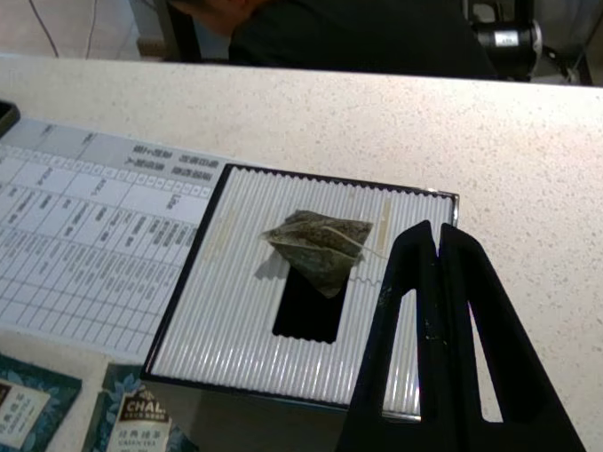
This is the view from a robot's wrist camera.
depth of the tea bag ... 286 millimeters
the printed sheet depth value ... 484 millimeters
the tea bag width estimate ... 41 millimeters
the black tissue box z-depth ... 271 millimeters
